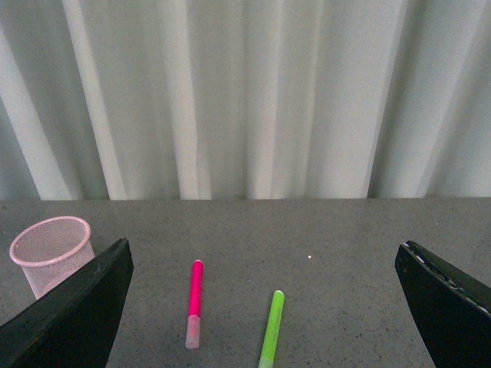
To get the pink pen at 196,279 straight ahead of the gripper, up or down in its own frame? down
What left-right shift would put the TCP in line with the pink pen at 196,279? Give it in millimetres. 58 to the left
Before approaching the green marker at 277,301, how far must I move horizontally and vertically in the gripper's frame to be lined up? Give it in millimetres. 50 to the right; 276 down
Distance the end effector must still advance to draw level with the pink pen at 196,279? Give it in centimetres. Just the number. 24.0
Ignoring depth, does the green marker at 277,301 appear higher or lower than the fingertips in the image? lower
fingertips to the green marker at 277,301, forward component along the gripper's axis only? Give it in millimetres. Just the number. 204
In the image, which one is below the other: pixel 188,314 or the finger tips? pixel 188,314
